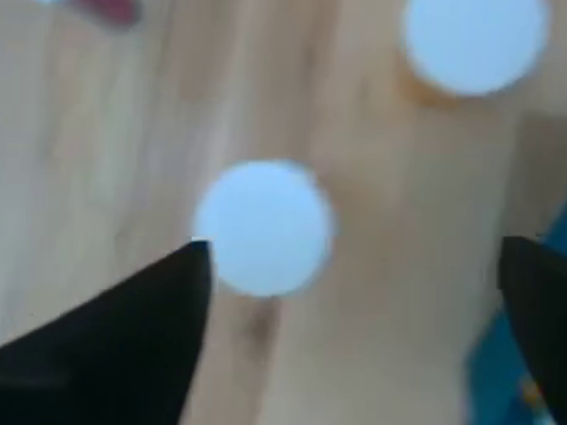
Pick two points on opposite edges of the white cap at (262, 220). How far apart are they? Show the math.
Physical size ≈ 4.6 cm
Edges: (232, 165), (300, 288)
Size in the image = sqrt((300 - 232)^2 + (288 - 165)^2) = 141 px
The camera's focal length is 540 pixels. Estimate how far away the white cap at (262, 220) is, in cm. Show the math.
Depth = focal length * physical size / size in the image = 540 * 4.6 / 141 = 17.6 cm
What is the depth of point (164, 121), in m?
0.247
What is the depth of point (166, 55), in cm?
24.7
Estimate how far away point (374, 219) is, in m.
0.240
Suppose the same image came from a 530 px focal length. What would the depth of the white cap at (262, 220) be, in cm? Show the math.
Depth = focal length * physical size / size in the image = 530 * 4.6 / 141 = 17.3 cm
